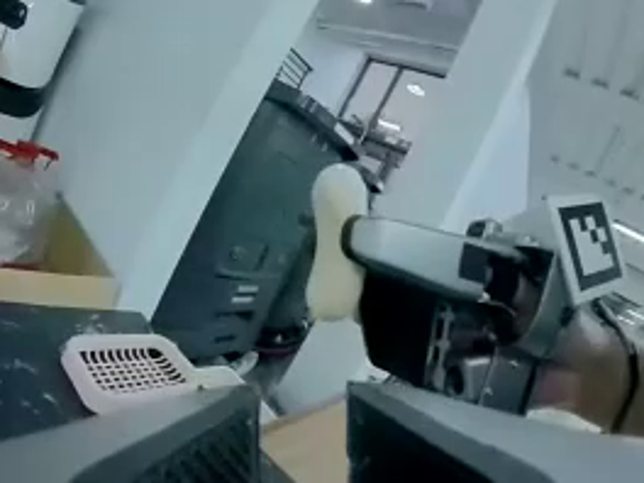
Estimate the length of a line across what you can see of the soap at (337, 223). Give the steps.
Physical size: about 8.8 cm
Edges: (332, 321), (341, 163)
Size in pixels = sqrt((341 - 332)^2 + (321 - 163)^2) = 158 px
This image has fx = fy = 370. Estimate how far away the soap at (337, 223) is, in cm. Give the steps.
Distance from the camera = focal length * physical size / size in pixels = 370 * 8.8 / 158 = 20.6 cm
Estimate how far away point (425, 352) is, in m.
0.191
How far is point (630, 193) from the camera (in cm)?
339.0
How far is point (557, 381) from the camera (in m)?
0.188
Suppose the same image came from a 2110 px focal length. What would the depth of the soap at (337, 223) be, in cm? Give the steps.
Distance from the camera = focal length * physical size / size in pixels = 2110 * 8.8 / 158 = 117.5 cm
